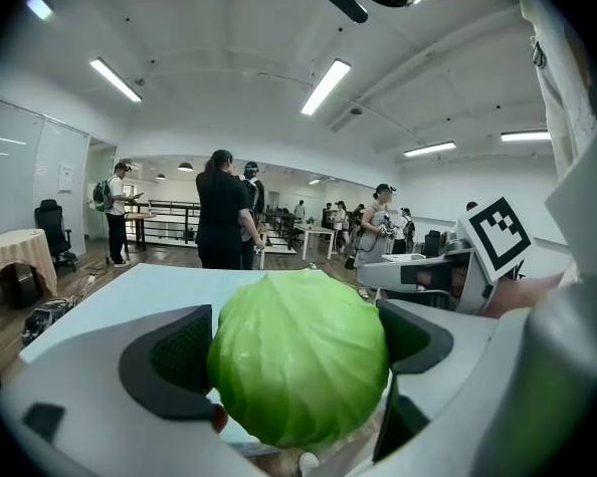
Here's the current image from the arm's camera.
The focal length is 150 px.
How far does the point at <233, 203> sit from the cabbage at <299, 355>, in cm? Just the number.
120
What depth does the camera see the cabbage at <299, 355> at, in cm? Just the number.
6
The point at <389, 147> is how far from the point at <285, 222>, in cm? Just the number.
388
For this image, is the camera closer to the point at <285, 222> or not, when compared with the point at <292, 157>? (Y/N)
N
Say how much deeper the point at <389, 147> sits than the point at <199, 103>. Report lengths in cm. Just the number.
160
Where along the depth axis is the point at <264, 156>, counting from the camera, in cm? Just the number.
308
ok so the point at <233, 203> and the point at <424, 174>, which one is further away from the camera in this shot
point at <424, 174>
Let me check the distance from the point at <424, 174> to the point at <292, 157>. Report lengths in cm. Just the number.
427
